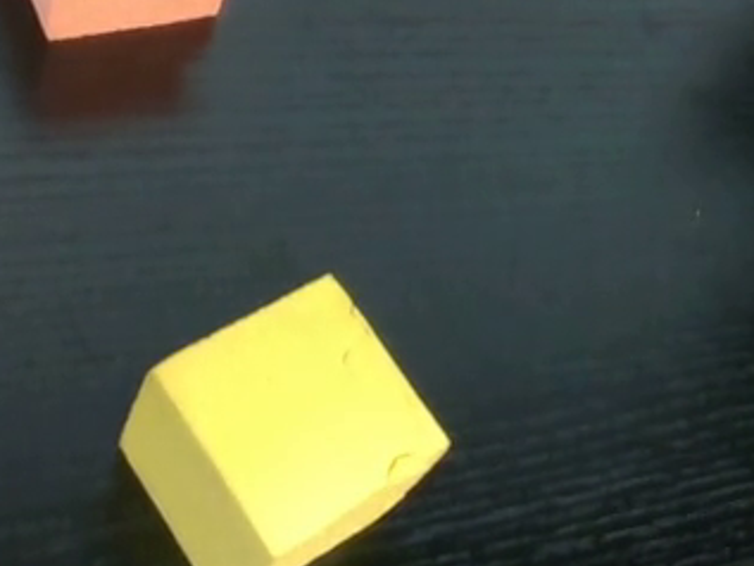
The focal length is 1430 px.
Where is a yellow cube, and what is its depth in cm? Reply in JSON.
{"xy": [281, 431], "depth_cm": 22.9}
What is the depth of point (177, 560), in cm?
25.0
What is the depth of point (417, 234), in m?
0.302
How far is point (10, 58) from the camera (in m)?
0.290
